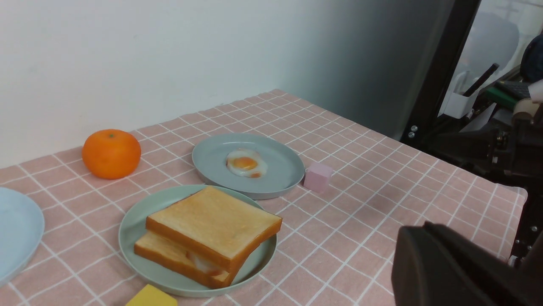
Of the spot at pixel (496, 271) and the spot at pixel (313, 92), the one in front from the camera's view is the spot at pixel (496, 271).
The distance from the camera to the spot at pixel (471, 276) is 9.1 centimetres.
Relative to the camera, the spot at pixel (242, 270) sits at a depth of 44.3 centimetres.
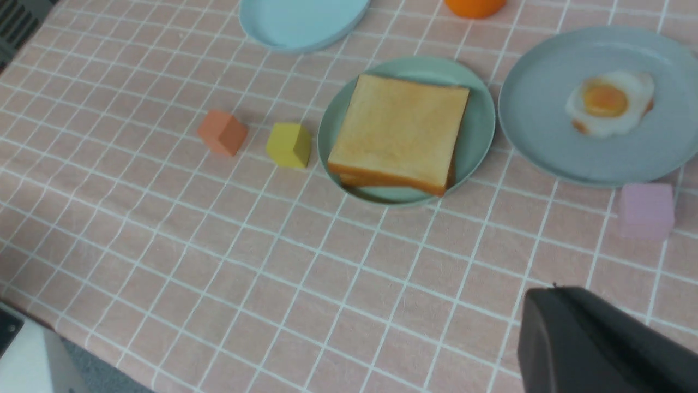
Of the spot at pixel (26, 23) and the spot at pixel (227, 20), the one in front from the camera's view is the spot at pixel (227, 20).
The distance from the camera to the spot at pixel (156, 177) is 59.8 centimetres.
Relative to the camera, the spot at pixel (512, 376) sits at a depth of 39.6 centimetres.
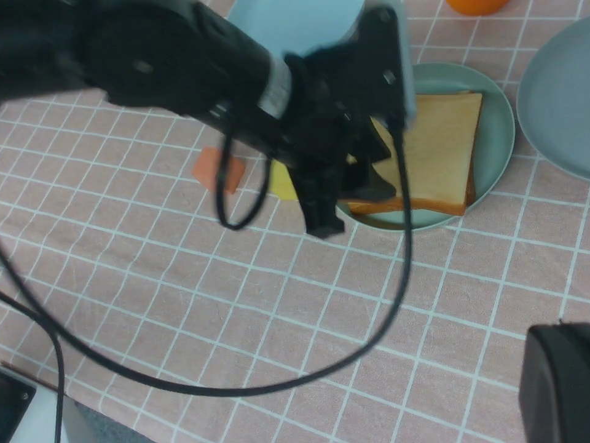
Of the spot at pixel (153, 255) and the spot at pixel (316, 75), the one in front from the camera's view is the spot at pixel (316, 75).
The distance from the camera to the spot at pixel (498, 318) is 43.0 centimetres.
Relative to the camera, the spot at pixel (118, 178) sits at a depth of 70.8 centimetres.
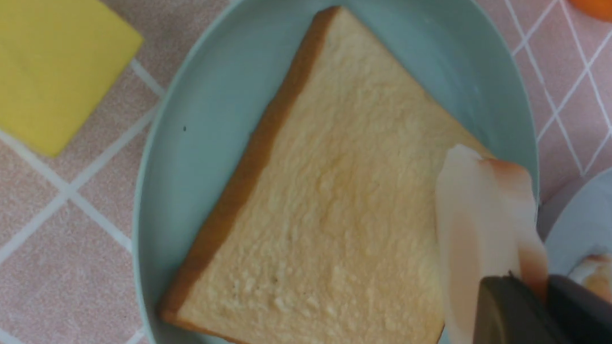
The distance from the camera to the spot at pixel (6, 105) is 11.5 centimetres.
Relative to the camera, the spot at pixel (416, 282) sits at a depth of 20.4 centimetres.
